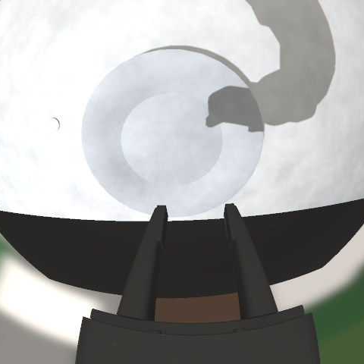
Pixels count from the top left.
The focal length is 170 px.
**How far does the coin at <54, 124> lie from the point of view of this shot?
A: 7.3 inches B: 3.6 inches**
A

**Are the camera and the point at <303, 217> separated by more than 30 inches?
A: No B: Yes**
B

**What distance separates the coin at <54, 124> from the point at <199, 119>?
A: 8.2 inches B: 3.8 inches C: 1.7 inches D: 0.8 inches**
A

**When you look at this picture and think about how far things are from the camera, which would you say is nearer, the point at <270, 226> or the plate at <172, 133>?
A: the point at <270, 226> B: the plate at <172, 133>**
B

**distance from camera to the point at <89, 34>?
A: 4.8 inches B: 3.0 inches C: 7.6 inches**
A

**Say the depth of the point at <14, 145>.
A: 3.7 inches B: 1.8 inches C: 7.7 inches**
C

